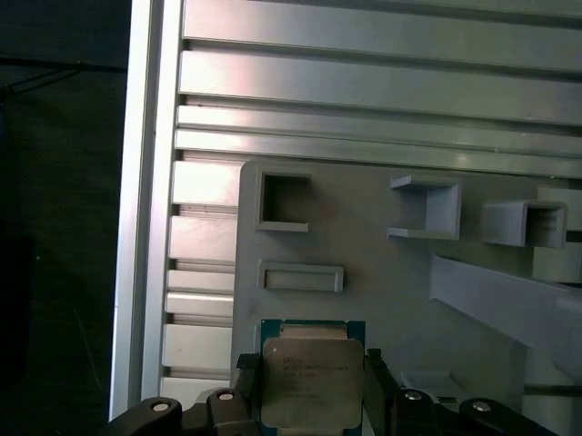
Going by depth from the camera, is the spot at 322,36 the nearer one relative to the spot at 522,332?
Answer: No
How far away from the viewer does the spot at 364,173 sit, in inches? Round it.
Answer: Maybe 10 in.
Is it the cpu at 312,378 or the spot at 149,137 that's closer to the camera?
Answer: The cpu at 312,378 is nearer the lens.
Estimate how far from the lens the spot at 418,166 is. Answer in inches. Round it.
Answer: I'd estimate 10 in.
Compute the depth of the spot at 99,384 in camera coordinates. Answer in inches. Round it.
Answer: It's roughly 44 in from the lens.
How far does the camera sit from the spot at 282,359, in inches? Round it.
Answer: 6 in from the camera.
